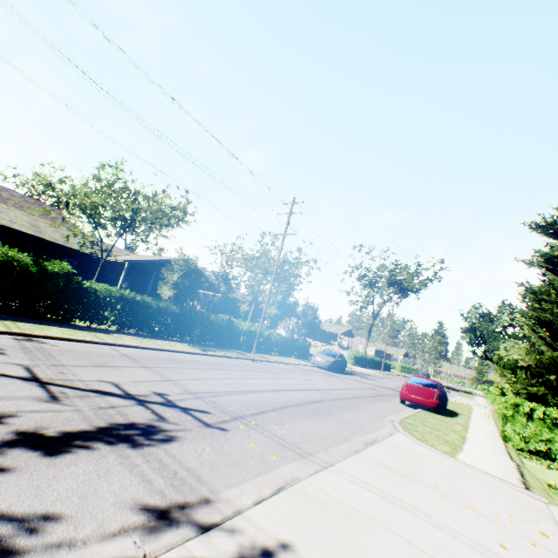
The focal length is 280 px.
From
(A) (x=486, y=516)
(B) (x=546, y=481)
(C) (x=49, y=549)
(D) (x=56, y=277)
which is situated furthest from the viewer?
(D) (x=56, y=277)

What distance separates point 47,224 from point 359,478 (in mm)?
31898

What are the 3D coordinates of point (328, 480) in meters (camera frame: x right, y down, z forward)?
(0.75, 3.06, 4.23)

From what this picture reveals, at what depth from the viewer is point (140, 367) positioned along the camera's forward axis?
27.1 ft

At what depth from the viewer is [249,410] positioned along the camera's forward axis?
6.82 m

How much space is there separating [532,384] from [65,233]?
35.3 metres

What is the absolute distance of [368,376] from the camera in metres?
28.3

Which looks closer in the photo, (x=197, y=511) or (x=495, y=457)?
(x=197, y=511)

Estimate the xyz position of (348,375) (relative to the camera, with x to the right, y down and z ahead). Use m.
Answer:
(5.87, 8.16, 23.64)

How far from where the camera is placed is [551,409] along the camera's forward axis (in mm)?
10203

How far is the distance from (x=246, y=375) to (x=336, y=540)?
876 centimetres

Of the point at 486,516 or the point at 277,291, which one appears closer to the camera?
the point at 486,516

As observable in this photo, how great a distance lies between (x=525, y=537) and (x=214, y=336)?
16.8m

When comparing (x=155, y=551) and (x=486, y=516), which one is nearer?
(x=155, y=551)

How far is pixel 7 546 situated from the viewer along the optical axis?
80.0 inches

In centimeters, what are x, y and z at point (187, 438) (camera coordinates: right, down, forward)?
(-148, 256, 450)

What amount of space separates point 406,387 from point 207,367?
1027 centimetres

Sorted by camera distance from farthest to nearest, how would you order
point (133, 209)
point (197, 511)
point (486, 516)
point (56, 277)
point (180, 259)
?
point (180, 259) → point (133, 209) → point (56, 277) → point (486, 516) → point (197, 511)

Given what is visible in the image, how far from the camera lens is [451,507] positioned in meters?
4.35

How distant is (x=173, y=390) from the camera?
270 inches

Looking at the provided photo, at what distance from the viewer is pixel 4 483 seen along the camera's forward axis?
261cm

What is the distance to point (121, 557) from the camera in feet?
7.13

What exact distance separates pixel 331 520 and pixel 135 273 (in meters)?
30.1
